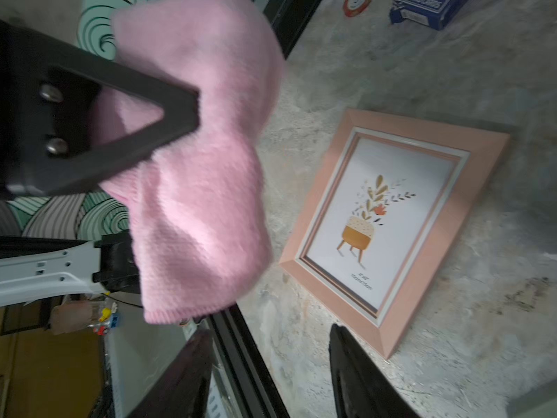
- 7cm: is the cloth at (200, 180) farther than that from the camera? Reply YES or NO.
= YES
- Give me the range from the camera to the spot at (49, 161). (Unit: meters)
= 0.083
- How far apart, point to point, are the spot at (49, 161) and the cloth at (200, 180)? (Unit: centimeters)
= 5.8
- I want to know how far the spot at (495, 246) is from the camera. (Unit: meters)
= 0.188
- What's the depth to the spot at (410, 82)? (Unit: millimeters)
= 236
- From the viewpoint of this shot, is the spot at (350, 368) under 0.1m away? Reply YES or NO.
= YES
